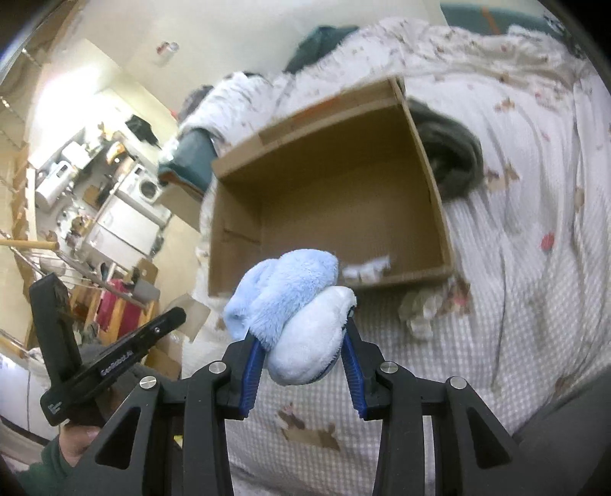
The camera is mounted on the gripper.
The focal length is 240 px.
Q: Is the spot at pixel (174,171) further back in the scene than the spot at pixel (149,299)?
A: no
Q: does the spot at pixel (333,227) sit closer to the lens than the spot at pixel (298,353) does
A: no
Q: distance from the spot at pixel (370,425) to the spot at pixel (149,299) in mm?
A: 1956 mm
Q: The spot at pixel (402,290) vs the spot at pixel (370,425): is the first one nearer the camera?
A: no
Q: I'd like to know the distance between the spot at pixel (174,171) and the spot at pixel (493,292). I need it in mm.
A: 747 mm
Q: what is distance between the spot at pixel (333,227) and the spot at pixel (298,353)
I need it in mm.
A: 243 mm
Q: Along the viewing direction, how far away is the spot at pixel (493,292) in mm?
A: 176 mm
